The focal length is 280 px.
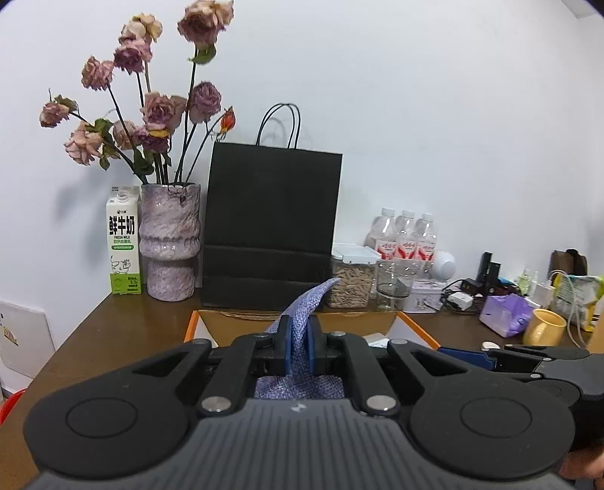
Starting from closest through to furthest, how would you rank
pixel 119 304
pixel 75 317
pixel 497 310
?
pixel 119 304
pixel 497 310
pixel 75 317

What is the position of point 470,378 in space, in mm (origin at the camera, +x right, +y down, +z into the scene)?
(47, 35, 61)

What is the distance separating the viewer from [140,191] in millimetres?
528

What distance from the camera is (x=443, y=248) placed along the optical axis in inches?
29.17

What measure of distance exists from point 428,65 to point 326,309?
70.1 cm

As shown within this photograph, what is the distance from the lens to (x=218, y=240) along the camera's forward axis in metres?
0.528

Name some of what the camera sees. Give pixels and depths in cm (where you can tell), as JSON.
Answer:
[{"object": "purple-blue cloth pouch", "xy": [308, 311]}, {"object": "yellow mug", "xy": [544, 328]}, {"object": "orange cardboard box", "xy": [415, 326], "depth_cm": 39.8}]

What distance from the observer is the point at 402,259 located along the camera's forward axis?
66.0 centimetres

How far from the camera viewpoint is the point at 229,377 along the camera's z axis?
2.78 inches

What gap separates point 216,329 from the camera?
39.2 cm

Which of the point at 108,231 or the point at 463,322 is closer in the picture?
the point at 108,231

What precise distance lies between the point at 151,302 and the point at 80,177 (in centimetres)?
38.5

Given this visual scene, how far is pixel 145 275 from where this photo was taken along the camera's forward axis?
1.875ft

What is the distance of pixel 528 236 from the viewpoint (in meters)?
0.791

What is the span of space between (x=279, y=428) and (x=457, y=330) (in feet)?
2.012

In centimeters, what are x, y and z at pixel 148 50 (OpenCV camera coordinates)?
(-22.8, -30.5, 29.7)

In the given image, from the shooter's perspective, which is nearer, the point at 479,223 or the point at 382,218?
the point at 382,218

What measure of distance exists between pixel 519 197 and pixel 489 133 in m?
0.257
